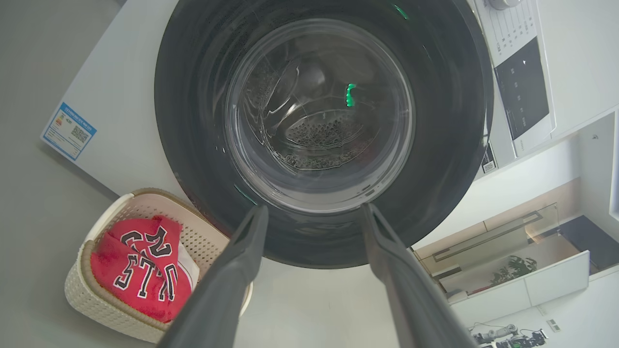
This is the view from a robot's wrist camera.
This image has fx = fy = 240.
<question>What distance is point (137,174) from the camera at (mm)? Return JSON.</question>
<answer>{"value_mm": 431}</answer>
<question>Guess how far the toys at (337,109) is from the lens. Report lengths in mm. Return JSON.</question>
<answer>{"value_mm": null}</answer>
<question>Report the depth value at the door at (194,121). Report lengths in mm. Return JSON.</question>
<answer>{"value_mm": 357}</answer>
<question>Where in the image can you see the basket? Return JSON.</question>
<answer>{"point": [86, 295]}</answer>
<question>Is point (255,107) in excess of 900 mm from the lens? Return JSON.</question>
<answer>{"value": false}</answer>
